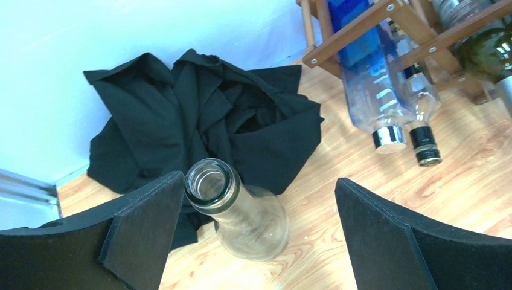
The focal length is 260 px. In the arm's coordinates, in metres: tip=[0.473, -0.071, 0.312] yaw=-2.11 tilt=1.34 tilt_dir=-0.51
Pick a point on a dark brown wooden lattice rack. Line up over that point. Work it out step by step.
Dark brown wooden lattice rack: at (355, 31)
Where the gripper would land: (280, 226)
Offset right in the image ≈ 0.097 m
Offset up in the image ≈ 0.207 m
Image right, in the arm's axes = (cos(yaw), sin(yaw)) = (cos(-2.11), sin(-2.11)) = (-0.513, -0.858)
Image up, in the arm's axes = (-sin(yaw), cos(yaw)) = (0.858, -0.513)
Move = offset right × image right + offset up × image up = 0.097 × (-0.513, -0.858) + 0.207 × (0.858, -0.513) = (0.128, -0.189) m
Target = tip + move = (0.473, -0.071) + (0.128, -0.189) = (0.601, -0.260) m
Distance to move = √(0.128² + (-0.189)²) = 0.228 m
Lined up already (within 0.02 m)? 0.228 ≥ 0.02, so no
